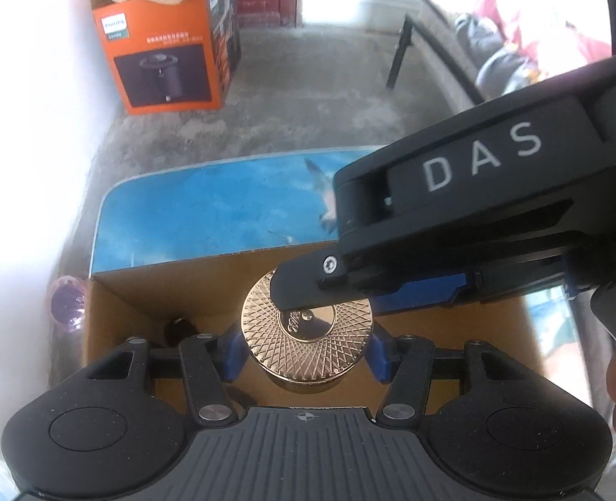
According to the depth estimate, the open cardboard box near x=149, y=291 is 21 cm from the camera.
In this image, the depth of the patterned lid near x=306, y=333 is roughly 12 cm.
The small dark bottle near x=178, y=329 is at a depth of 25 cm.
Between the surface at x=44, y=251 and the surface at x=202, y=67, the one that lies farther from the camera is the surface at x=202, y=67.
